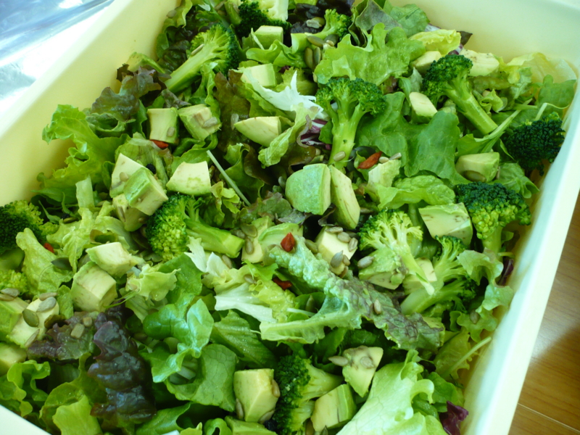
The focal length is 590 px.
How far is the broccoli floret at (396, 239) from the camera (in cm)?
36.6
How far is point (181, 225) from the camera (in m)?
0.348
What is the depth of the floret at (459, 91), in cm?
42.2
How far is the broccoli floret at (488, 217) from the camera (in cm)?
36.2
